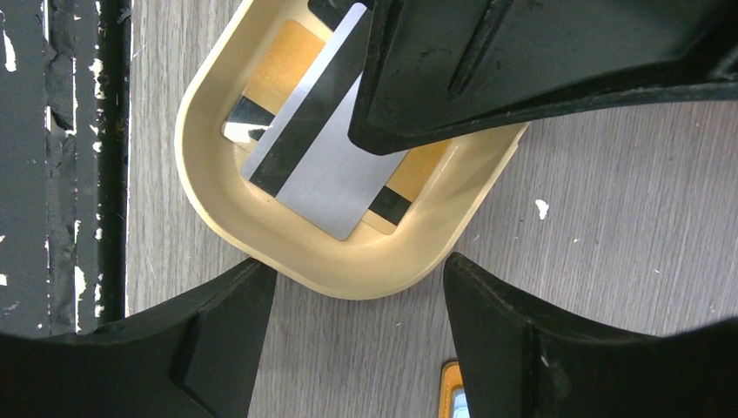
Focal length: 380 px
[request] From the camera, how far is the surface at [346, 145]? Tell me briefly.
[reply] 160 millimetres or so.
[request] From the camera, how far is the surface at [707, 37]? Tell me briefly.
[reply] 66 millimetres or so.
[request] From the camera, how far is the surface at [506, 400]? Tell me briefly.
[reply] 85 millimetres or so.
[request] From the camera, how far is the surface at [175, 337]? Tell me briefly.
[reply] 72 millimetres or so.
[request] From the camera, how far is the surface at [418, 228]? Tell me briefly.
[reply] 165 millimetres or so.
